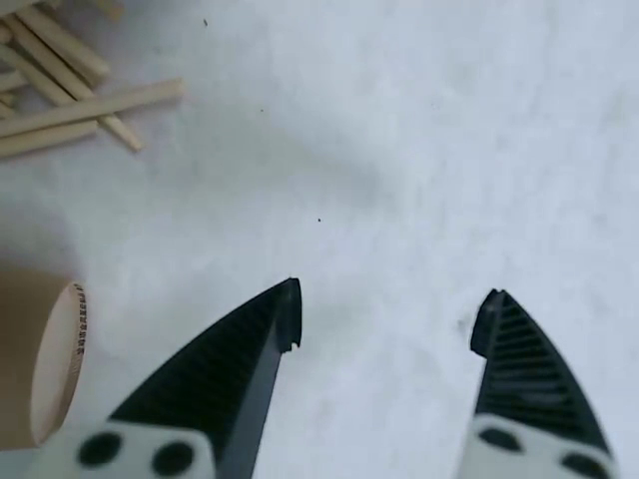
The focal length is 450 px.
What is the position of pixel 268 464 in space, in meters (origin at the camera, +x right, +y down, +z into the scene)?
(-0.026, 0.097, 0.194)

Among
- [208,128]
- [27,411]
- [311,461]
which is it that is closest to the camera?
[27,411]

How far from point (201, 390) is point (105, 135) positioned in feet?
0.354

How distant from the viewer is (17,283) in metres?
0.136

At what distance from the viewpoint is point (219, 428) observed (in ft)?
0.268

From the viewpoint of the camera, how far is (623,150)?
0.165 m

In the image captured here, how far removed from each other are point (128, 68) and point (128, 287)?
0.079 metres

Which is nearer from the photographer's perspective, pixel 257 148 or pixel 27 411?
pixel 27 411

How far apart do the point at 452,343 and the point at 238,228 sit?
9.8cm

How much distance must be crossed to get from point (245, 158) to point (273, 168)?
10mm

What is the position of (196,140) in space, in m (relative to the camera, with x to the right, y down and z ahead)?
(-0.047, -0.035, 0.159)

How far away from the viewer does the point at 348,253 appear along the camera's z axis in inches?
6.76

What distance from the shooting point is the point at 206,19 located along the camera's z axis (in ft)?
0.492

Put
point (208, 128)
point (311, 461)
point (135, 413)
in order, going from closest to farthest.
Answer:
point (135, 413)
point (208, 128)
point (311, 461)

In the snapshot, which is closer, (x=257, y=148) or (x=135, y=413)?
(x=135, y=413)

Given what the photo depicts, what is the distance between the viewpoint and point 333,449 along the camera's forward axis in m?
0.194

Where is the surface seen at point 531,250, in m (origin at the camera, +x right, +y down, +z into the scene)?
(0.078, 0.004, 0.174)

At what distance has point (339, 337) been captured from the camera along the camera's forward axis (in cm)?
18.1

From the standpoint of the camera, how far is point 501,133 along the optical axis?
0.162m

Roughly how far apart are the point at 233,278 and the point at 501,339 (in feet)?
0.336

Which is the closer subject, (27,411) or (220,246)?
(27,411)

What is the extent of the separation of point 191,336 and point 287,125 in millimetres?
90

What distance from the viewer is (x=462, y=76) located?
157mm
